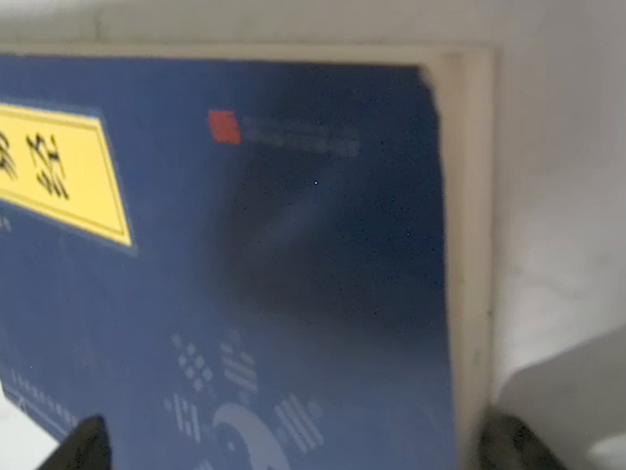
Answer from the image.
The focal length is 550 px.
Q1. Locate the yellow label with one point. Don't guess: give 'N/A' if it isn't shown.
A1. (37, 168)

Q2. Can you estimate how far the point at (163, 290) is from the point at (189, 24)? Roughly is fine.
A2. 2 inches

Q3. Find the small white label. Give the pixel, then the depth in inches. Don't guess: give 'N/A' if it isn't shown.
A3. N/A

